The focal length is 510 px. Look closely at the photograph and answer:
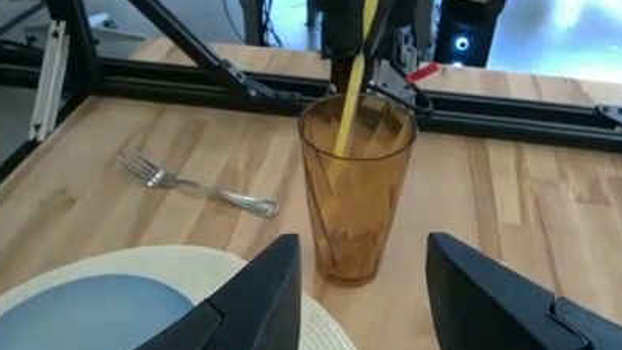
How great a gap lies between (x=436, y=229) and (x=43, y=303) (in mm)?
352

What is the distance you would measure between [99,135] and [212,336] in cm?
63.1

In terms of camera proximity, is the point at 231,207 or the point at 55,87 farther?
the point at 55,87

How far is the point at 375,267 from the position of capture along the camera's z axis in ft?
1.510

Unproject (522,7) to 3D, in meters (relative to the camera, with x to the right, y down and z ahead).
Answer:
(1.346, -1.066, 3.191)

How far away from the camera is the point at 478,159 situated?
0.603m

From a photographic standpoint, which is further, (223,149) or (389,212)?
(223,149)

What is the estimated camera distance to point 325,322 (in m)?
0.430

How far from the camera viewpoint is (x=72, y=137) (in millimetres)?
637

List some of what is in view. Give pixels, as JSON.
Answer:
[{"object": "thin yellow stick-like utensil", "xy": [354, 82]}]

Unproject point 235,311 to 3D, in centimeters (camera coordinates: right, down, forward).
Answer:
(-1.0, 1.9, 7.1)

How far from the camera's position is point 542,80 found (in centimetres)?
73.8

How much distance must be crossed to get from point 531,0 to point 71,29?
3.312 meters

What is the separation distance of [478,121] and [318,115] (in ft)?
1.006

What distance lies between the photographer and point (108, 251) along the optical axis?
49.3 cm

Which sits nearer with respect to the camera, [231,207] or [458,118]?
[231,207]

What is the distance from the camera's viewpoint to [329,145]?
0.418 meters

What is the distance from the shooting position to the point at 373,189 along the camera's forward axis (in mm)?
377
